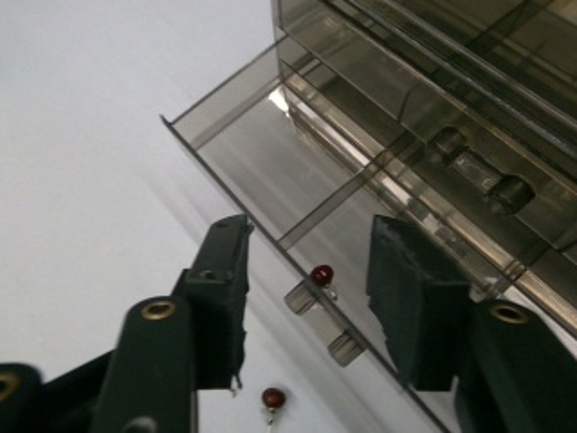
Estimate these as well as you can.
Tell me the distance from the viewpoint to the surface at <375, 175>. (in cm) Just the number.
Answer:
18.4
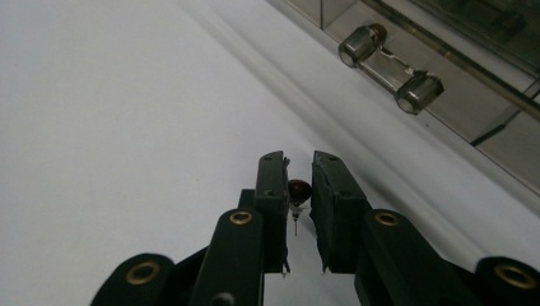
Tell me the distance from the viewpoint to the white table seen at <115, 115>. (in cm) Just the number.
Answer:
15.8
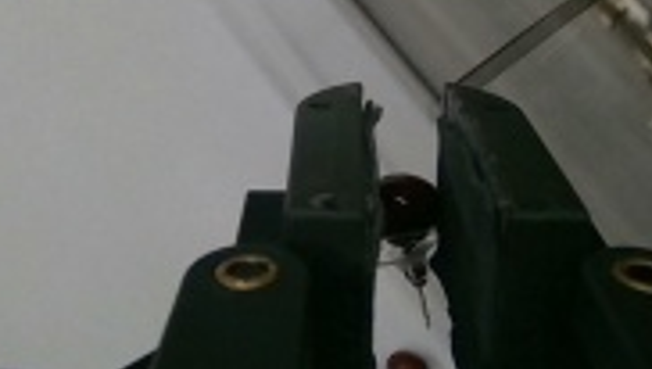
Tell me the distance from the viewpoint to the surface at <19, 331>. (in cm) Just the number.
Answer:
23.1
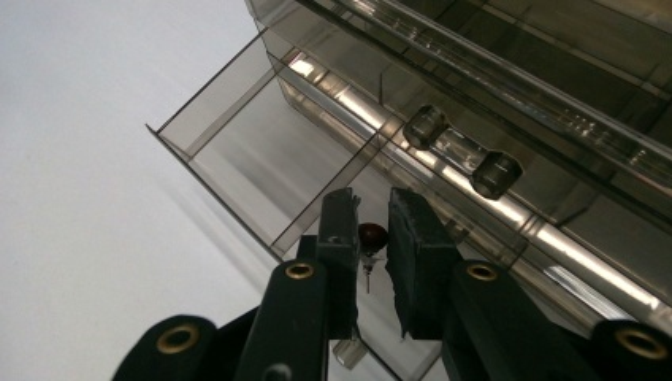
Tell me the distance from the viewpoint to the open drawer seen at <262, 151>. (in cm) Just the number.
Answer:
21.1
